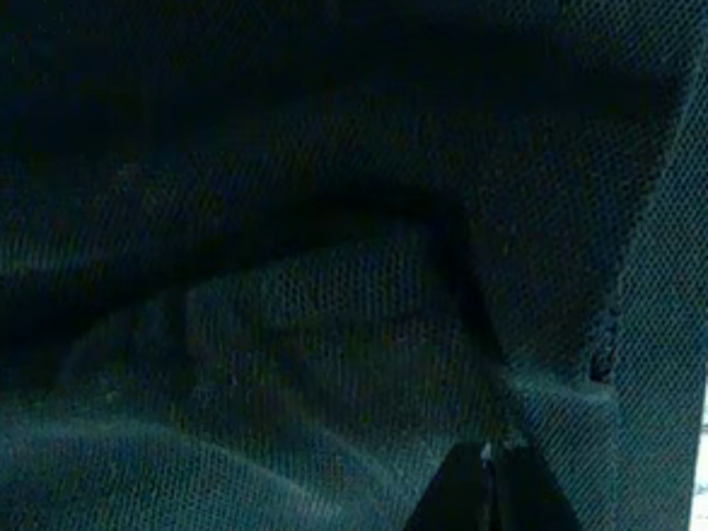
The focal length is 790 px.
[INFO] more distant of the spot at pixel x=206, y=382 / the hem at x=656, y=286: spot at pixel x=206, y=382
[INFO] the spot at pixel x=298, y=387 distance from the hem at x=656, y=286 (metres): 0.056
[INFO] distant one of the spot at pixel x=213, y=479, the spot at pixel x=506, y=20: spot at pixel x=213, y=479
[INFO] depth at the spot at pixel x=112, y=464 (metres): 0.140
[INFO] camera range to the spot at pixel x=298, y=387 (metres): 0.125
